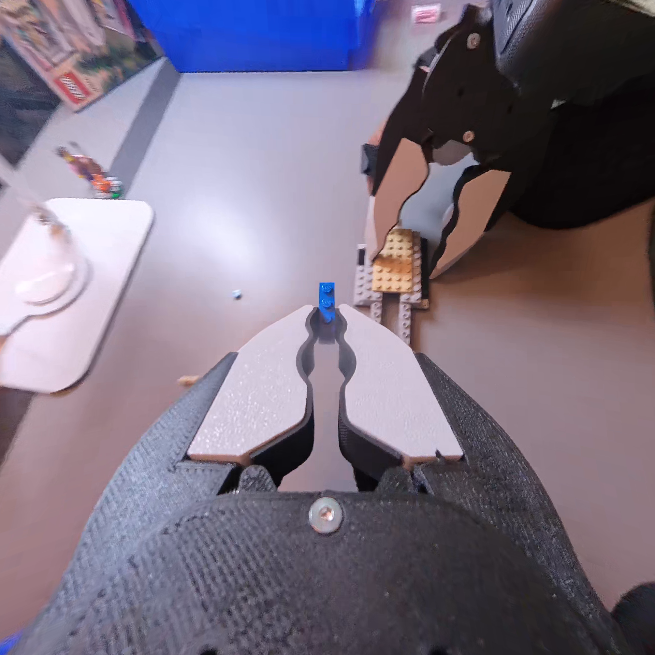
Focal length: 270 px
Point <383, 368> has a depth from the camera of four inches.
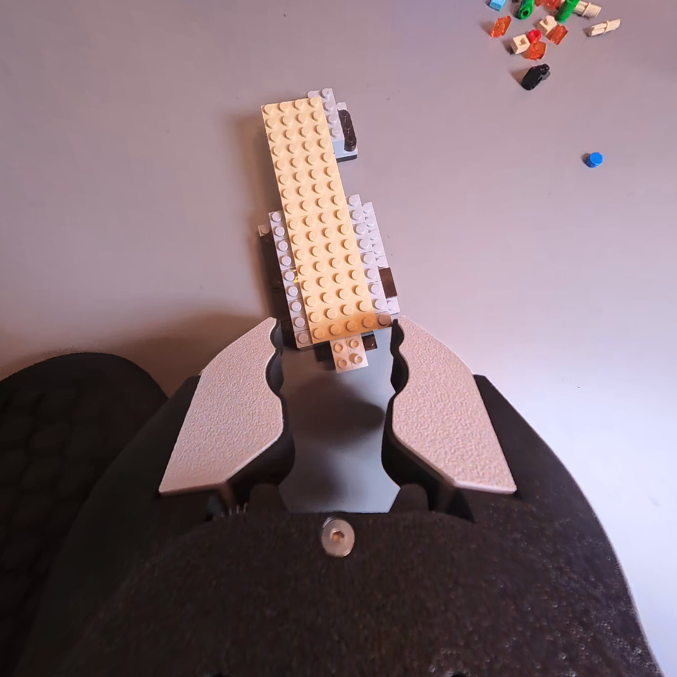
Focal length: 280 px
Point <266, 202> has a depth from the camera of seven inches.
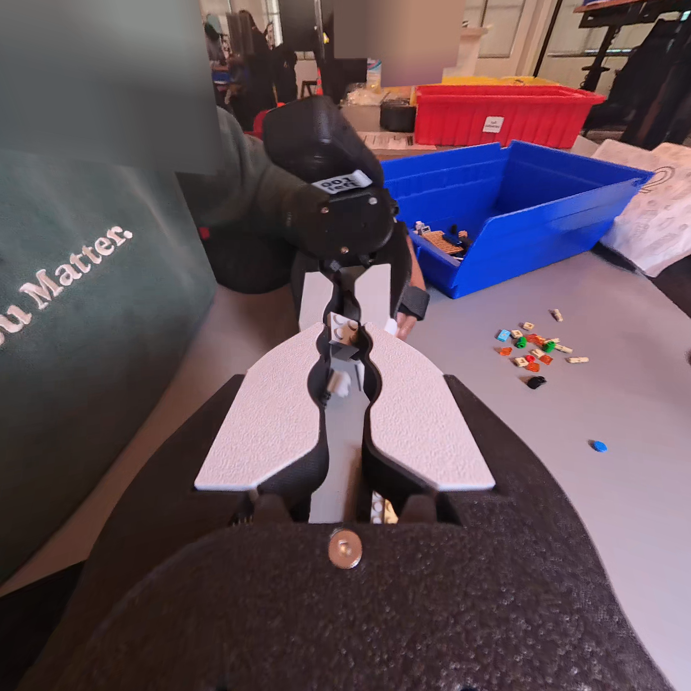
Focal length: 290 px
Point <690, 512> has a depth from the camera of seven inches.
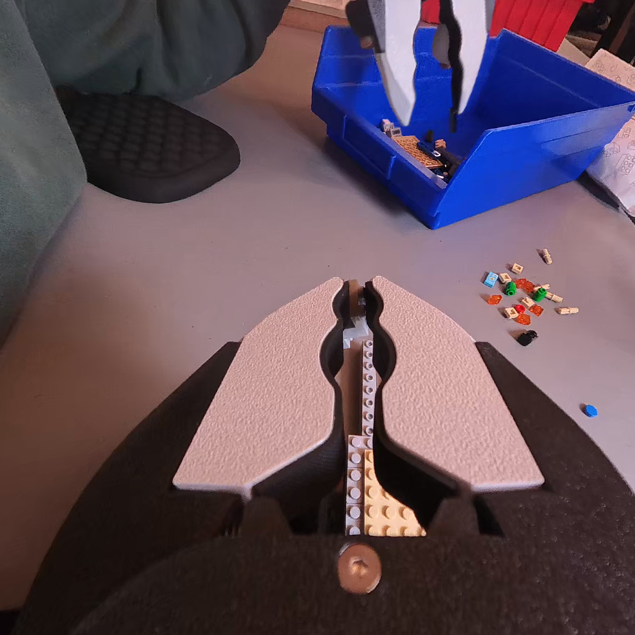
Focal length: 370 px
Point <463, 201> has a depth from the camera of thirteen inches.
